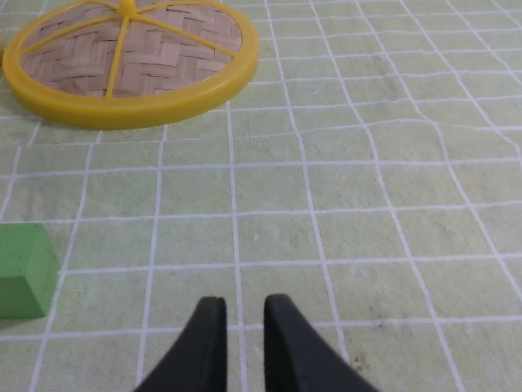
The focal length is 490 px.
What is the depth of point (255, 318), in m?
0.250
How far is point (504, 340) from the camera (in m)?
0.238
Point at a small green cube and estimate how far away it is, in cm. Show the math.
Position in the image: (7, 269)
Edges: (7, 224), (7, 319)
Apparent size = 319 - 224 = 95 px
Real size: about 4.8 cm
Distance = focal length * real size / apparent size = 490 * 4.8 / 95 = 24.8 cm
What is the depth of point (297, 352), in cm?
8.7
